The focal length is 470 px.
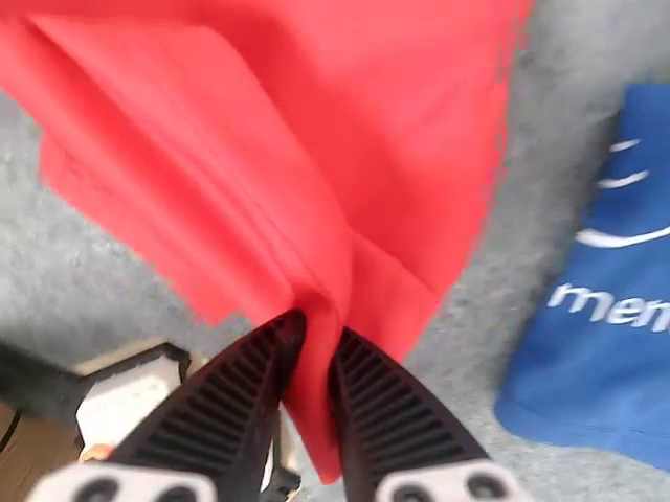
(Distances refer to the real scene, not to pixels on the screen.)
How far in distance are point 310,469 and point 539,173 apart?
8.14 inches

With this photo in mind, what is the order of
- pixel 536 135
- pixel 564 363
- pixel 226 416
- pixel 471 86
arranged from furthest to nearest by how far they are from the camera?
pixel 564 363 → pixel 536 135 → pixel 471 86 → pixel 226 416

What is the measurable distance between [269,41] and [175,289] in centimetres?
12.1

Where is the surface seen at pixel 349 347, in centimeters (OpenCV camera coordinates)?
(0.1, 2.4, 12.0)

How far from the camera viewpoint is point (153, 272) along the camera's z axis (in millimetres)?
221

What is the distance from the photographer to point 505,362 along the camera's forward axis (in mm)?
236

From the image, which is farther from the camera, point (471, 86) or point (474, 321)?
point (474, 321)

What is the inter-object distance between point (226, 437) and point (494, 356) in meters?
0.177

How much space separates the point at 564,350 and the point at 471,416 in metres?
0.072

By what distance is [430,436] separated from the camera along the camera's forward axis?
0.088 metres

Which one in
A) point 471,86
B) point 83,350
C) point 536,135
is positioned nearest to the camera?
point 471,86

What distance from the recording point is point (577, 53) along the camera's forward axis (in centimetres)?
17.1

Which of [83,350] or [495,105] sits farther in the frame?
[83,350]

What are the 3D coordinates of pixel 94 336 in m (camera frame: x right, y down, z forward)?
(-0.127, 0.043, 0.240)

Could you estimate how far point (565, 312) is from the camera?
0.652 feet

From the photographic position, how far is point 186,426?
87mm

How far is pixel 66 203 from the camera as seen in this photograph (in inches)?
8.11

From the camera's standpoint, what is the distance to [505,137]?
0.607 ft

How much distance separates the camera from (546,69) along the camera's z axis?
174 mm

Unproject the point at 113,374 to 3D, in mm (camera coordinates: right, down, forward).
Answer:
(-122, 65, 249)

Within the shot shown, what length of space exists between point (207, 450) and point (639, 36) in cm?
19.0

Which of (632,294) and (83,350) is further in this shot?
(83,350)

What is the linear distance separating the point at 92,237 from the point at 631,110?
0.225 meters
